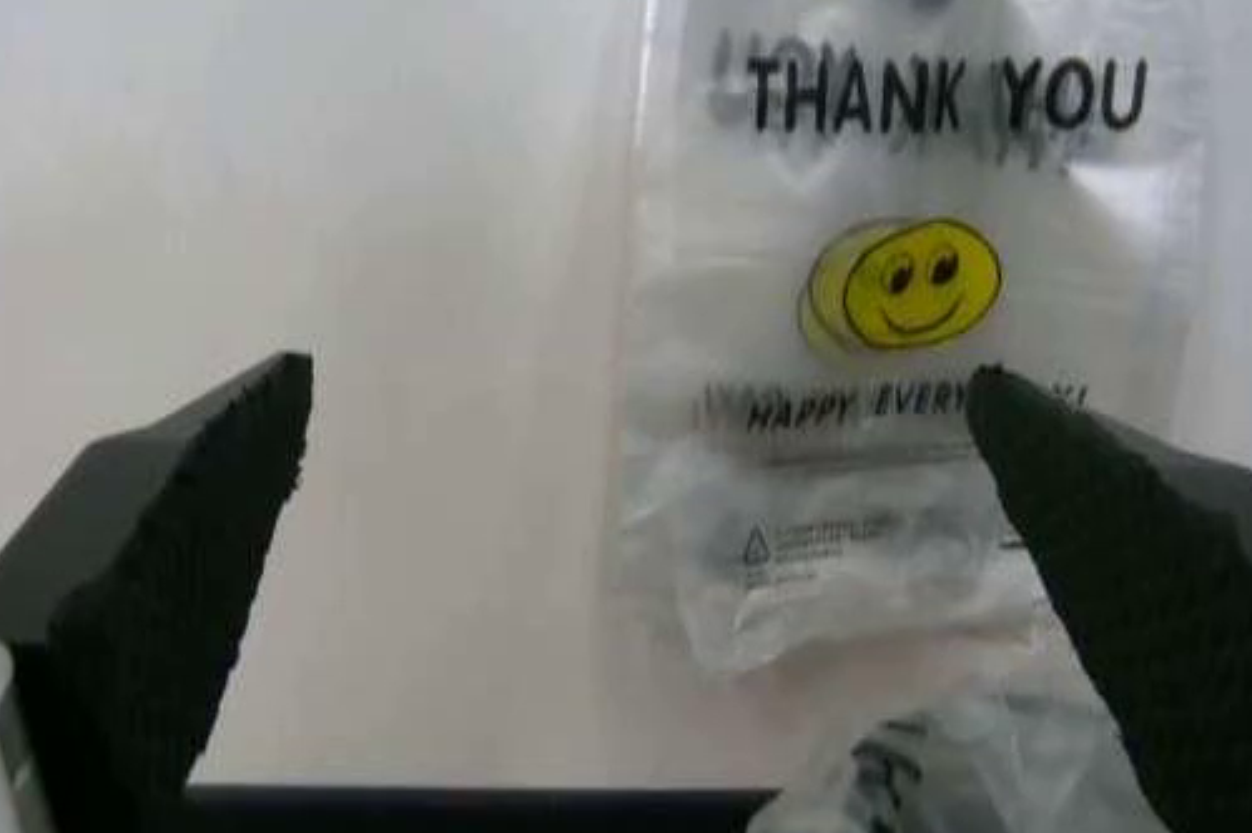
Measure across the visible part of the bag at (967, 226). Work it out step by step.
True size ≈ 33.1 cm
Endpoints: (633, 209), (1194, 238)
Apparent size = √((1194 − 633)² + (238 − 209)²) = 562 px
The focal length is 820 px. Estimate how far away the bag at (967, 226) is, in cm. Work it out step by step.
Distance = focal length × true size ÷ apparent size = 820 × 33.1 ÷ 562 = 48.3 cm
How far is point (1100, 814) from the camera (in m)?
0.339
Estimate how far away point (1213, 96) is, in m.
0.513
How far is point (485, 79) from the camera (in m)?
0.479
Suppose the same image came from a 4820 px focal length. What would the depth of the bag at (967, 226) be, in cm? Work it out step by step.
Distance = focal length × true size ÷ apparent size = 4820 × 33.1 ÷ 562 = 283.9 cm
